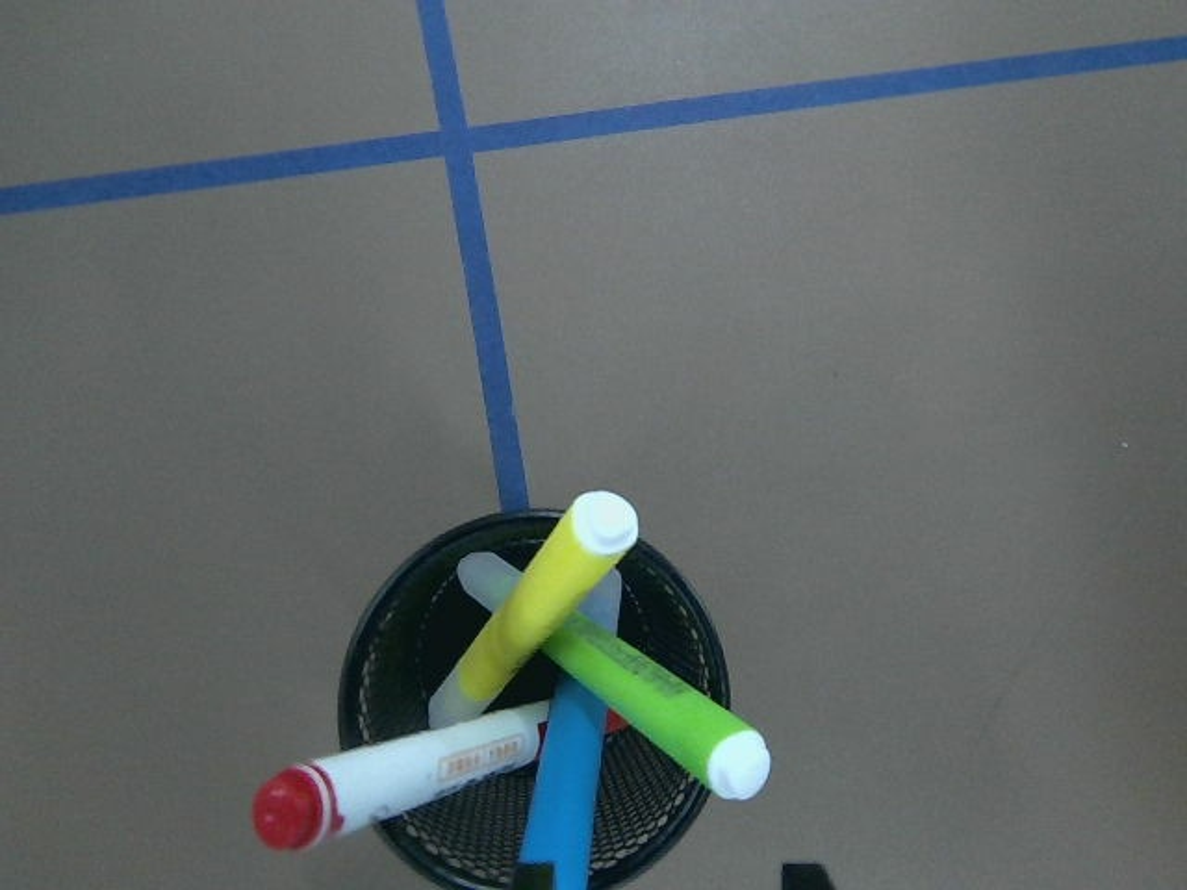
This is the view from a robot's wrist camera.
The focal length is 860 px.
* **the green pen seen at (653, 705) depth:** 19 cm
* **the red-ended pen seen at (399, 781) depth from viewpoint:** 19 cm
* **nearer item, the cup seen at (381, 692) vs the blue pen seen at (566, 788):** the blue pen
